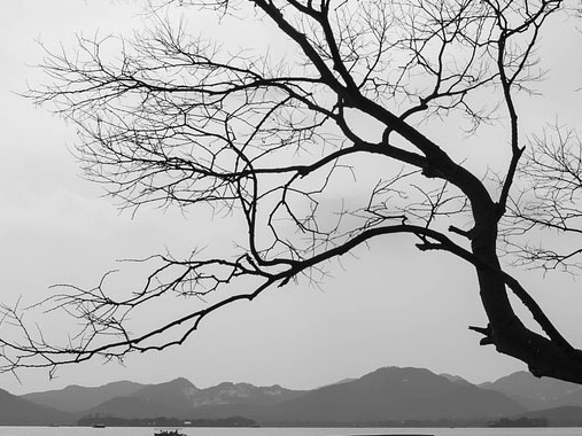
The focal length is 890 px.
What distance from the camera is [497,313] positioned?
4.65m

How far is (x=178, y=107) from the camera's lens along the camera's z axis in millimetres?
5549

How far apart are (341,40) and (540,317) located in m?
2.32

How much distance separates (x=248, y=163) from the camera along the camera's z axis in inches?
208

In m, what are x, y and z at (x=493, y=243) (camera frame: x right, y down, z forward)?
(1.11, 0.14, 4.84)

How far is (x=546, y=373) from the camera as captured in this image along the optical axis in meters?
4.61

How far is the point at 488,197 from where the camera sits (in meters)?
4.89

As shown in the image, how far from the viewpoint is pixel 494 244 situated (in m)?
4.85

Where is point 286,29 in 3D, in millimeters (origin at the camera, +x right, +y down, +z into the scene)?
(-22, -1066, 5103)

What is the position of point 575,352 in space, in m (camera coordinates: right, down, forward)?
(1.47, 0.70, 4.51)

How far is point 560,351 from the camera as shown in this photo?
452 cm

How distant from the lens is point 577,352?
4517mm

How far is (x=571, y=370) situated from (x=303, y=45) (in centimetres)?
227

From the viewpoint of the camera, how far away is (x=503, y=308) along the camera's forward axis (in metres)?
4.64
